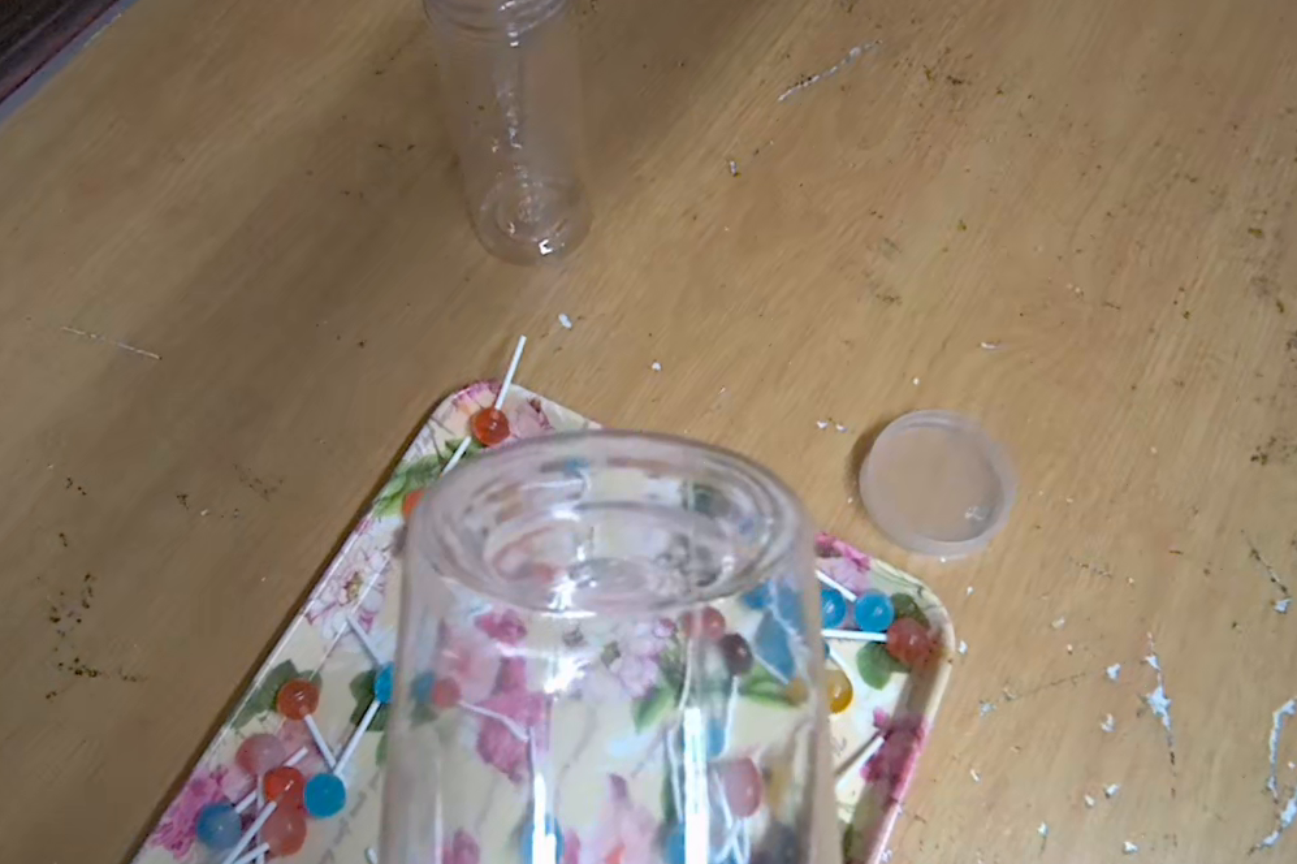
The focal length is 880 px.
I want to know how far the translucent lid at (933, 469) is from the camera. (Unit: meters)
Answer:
I'd estimate 0.343 meters.
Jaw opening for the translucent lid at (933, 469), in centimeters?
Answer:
About 5.6 centimeters.
